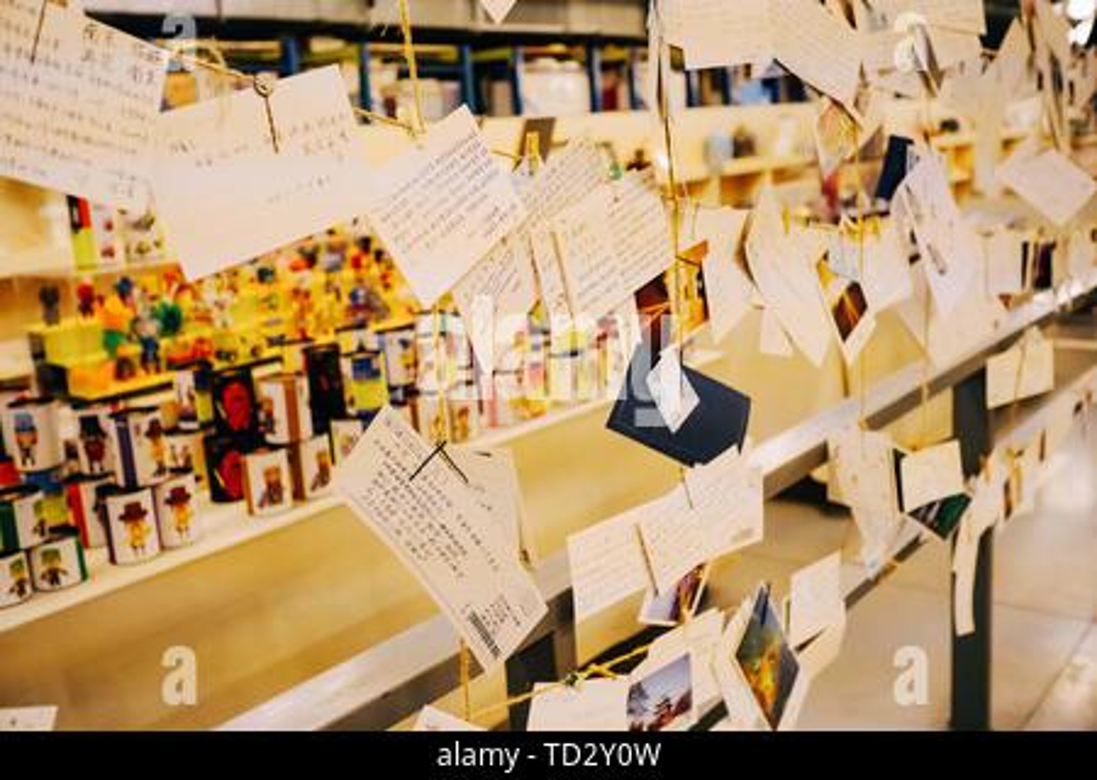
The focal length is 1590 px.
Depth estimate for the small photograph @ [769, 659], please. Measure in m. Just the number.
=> 1.245
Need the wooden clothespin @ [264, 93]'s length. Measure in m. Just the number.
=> 0.046
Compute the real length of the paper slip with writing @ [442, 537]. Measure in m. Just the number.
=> 0.165
